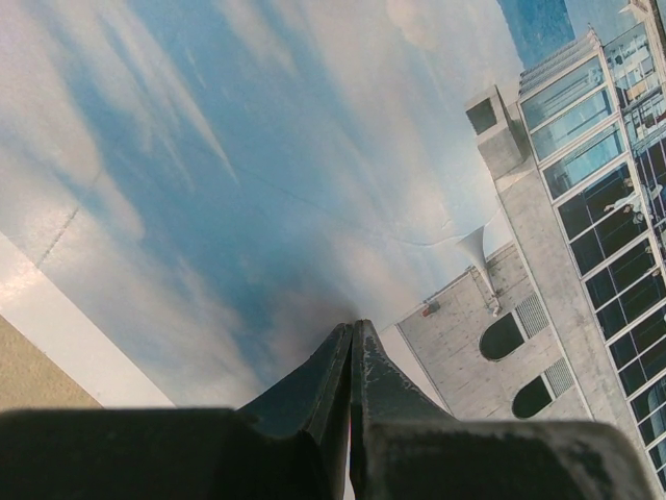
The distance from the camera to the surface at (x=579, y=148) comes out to fifteen centimetres.
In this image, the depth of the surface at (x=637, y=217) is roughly seventeen centimetres.
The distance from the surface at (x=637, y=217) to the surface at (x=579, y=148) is four centimetres.
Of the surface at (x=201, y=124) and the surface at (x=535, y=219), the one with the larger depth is the surface at (x=535, y=219).
